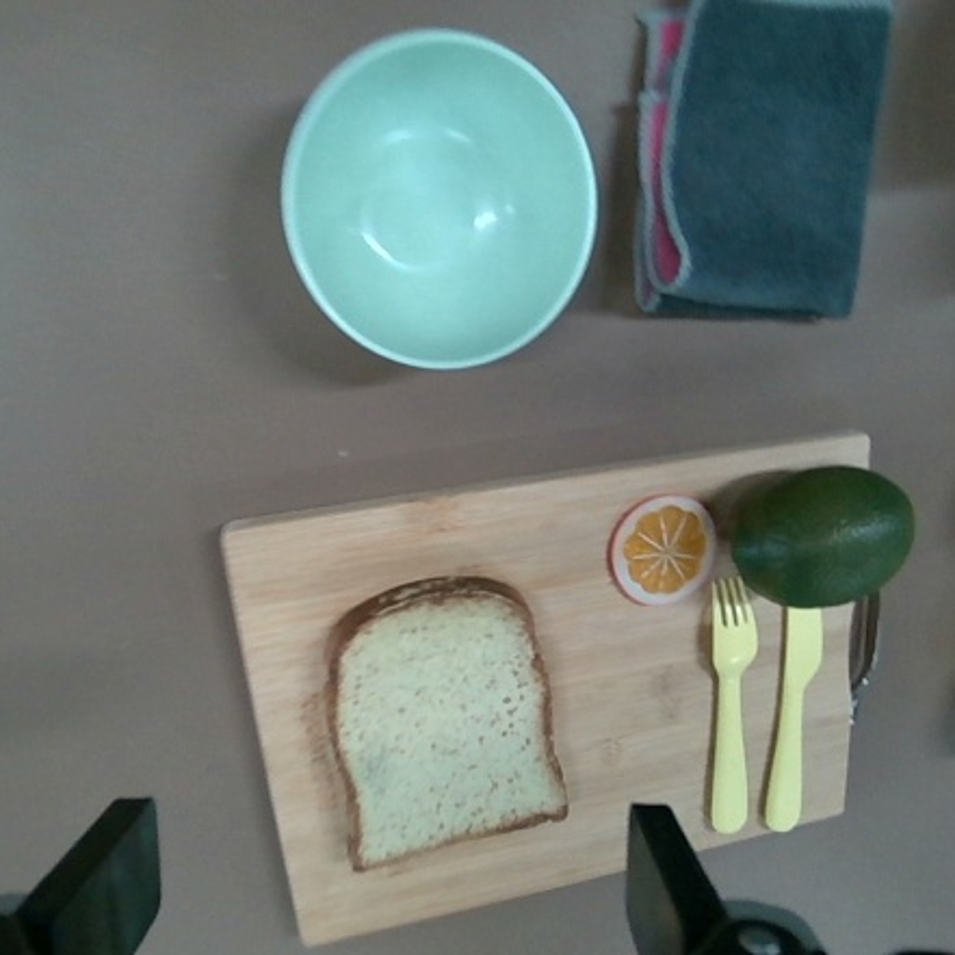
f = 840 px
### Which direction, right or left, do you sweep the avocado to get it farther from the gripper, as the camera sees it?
right

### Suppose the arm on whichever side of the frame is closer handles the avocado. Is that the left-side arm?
no

